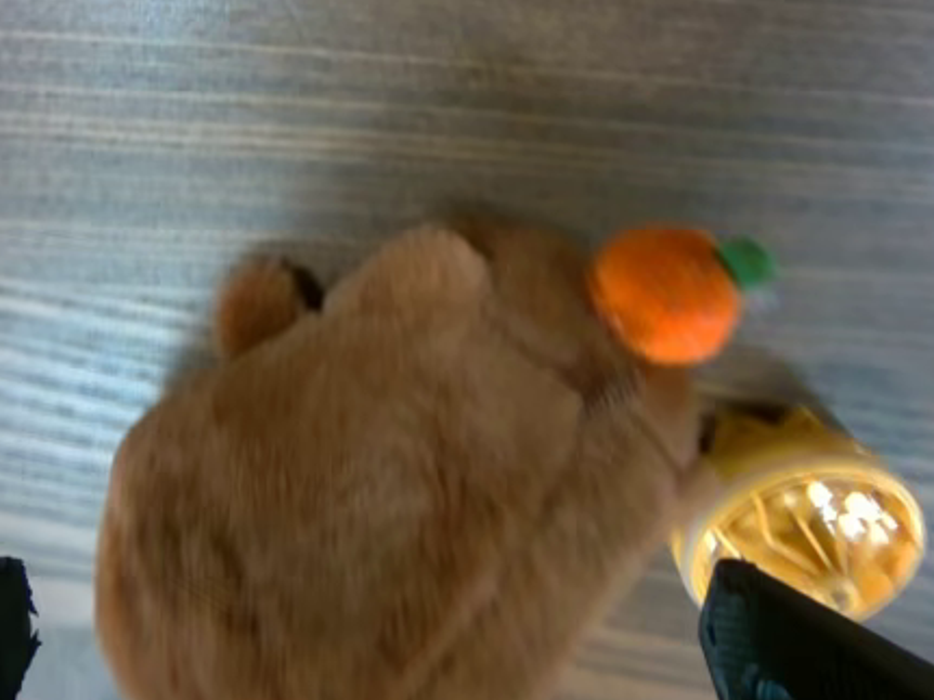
Fingertips: closer than 7 cm to the yellow disc at pixel <813, 514>? Answer in JSON.
Answer: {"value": false}
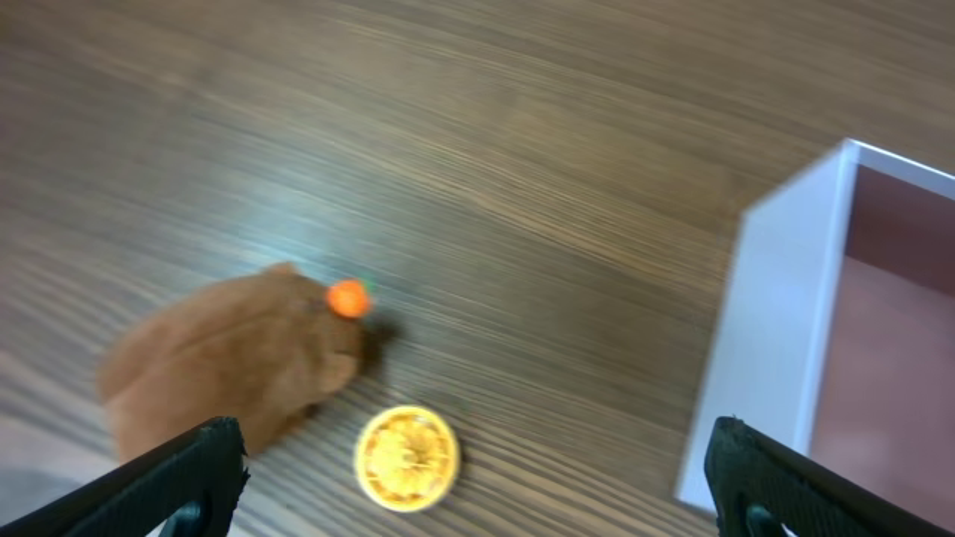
Fingertips: closer than 9 cm to the yellow disc at pixel <406, 449>? Answer in JSON.
Answer: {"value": false}
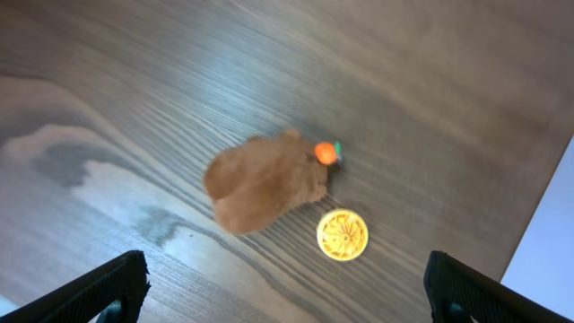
Fingertips: closer than 12 cm to the yellow disc at pixel <342, 228>? Answer in JSON.
Answer: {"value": false}
